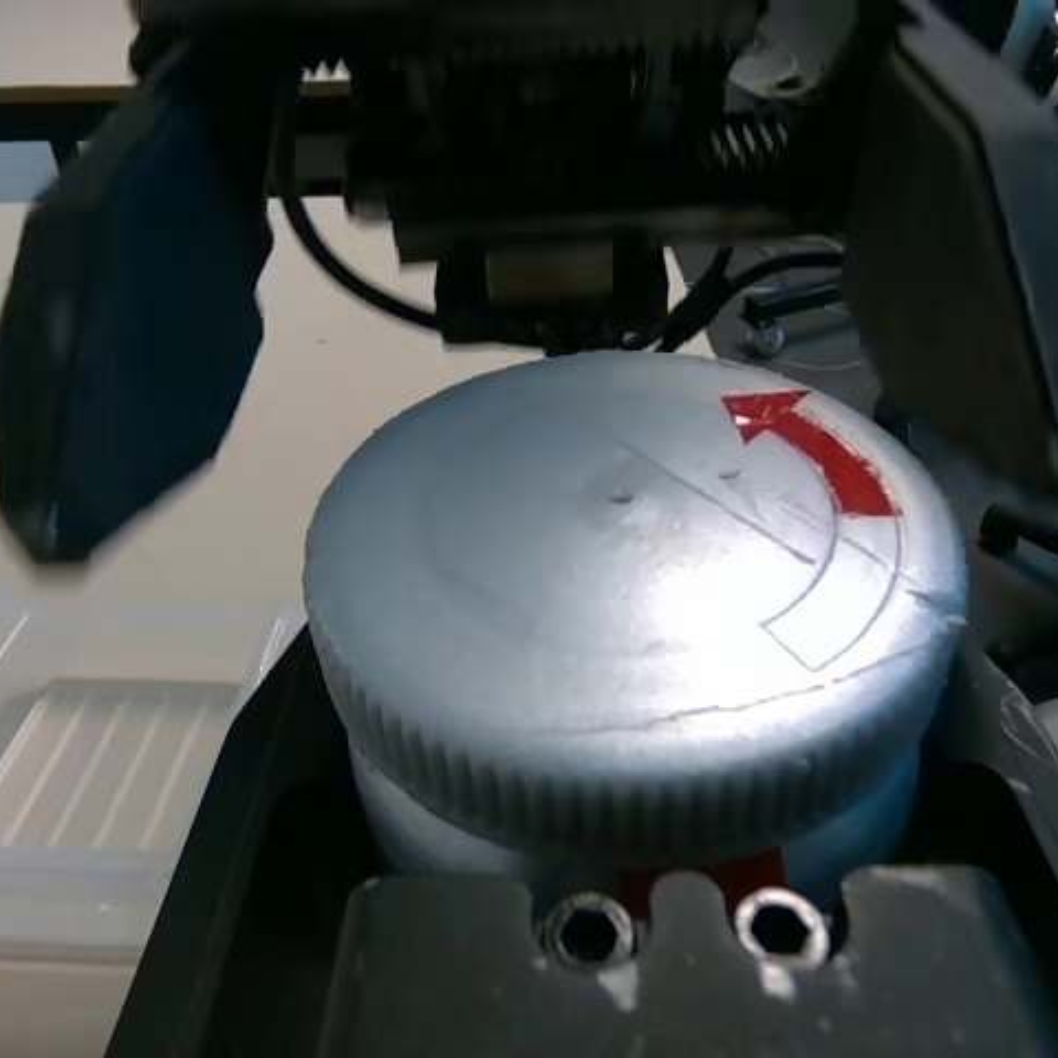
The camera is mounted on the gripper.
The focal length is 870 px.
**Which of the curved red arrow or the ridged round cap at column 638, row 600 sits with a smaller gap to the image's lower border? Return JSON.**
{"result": "the ridged round cap"}

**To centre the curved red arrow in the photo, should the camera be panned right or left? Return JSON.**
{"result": "right"}

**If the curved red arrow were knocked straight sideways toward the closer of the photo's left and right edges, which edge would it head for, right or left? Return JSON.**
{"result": "right"}

